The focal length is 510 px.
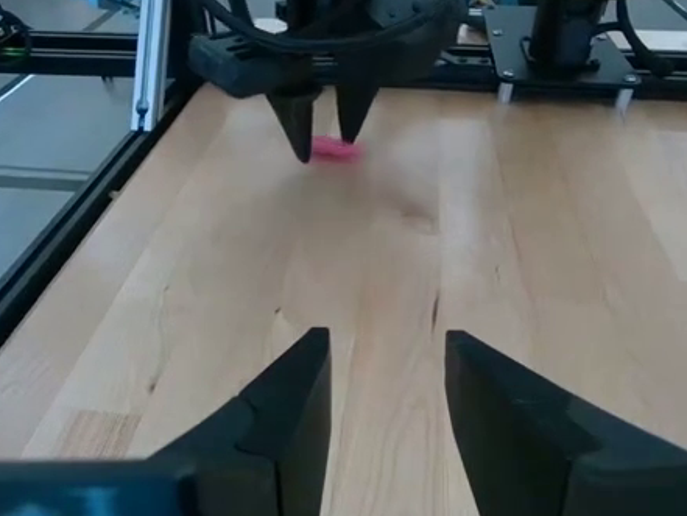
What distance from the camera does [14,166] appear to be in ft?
6.126

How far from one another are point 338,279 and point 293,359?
21.7 cm

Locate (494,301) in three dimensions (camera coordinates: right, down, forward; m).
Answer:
(0.086, 0.025, 0.287)

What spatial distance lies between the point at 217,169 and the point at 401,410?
248 millimetres

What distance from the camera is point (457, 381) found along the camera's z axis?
0.099m

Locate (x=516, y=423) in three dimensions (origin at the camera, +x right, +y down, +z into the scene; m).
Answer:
(0.026, 0.024, 0.073)

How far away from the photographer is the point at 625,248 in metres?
0.319

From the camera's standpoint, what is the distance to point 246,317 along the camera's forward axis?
0.281 meters

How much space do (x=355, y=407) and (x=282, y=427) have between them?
18.3 centimetres

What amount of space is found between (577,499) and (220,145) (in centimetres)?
40.6

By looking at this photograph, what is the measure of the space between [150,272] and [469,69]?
13.74 inches

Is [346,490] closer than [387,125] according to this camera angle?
Yes

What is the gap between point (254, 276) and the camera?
1.003 ft

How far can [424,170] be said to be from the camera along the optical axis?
38.9 cm

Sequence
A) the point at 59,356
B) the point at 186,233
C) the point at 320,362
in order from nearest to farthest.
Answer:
the point at 320,362 → the point at 59,356 → the point at 186,233

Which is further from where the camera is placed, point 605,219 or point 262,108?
point 262,108

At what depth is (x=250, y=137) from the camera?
43.1 centimetres

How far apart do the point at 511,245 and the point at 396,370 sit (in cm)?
12.5

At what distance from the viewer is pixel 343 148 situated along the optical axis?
1.340 ft

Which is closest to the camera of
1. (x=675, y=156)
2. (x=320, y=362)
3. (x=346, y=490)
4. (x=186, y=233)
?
(x=320, y=362)

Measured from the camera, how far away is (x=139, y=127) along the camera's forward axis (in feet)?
1.453

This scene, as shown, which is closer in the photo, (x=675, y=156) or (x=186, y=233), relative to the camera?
(x=186, y=233)

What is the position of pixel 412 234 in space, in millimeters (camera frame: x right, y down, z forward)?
(45, -15, 332)
